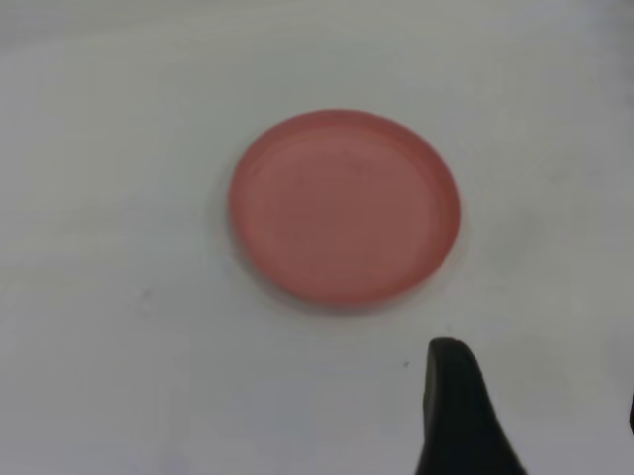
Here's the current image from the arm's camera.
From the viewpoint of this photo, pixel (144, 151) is 55.5 cm away.
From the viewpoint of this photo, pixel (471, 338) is 48.4 cm away.
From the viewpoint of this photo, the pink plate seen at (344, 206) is 53.7 cm away.
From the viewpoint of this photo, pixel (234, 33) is 63.6 cm away.
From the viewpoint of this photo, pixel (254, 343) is 47.1 cm away.
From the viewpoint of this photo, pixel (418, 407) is 45.5 cm away.
